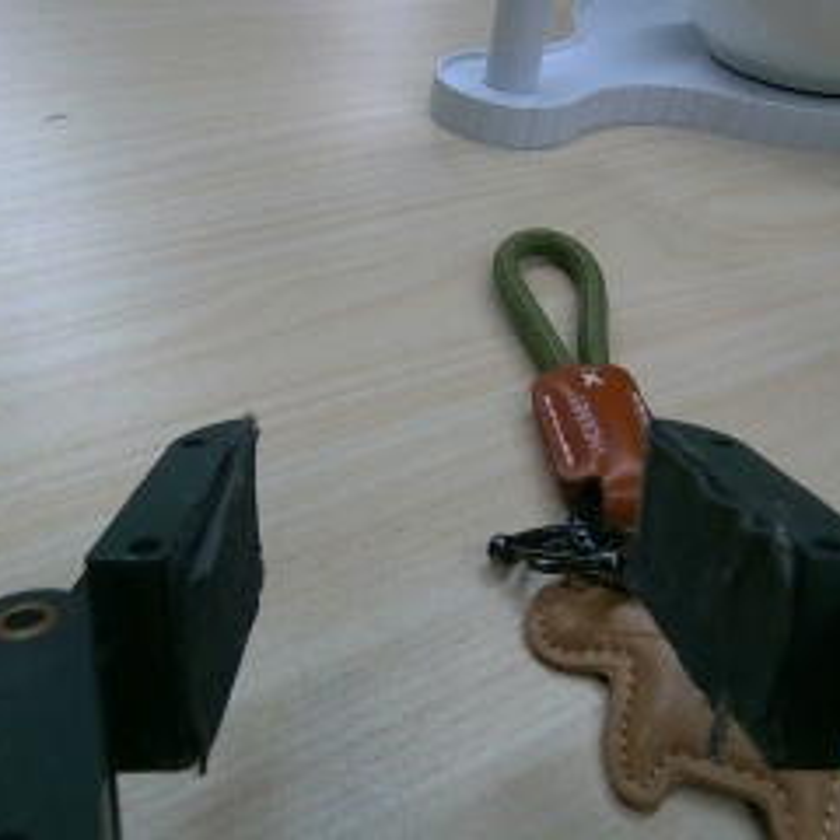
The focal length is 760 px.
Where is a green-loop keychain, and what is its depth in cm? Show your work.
Pixel: (593, 411)
Endpoints: (532, 396), (615, 368)
Size in pixels = √((615 - 532)² + (396 - 368)²) = 88 px
Physical size ≈ 2.0 cm
Depth = focal length × physical size / size in pixels = 760 × 2.0 / 88 = 17.3 cm
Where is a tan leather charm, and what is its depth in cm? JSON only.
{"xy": [593, 628], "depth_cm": 13.2}
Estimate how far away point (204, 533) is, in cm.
7.7
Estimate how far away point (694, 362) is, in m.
0.196
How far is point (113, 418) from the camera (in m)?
0.163
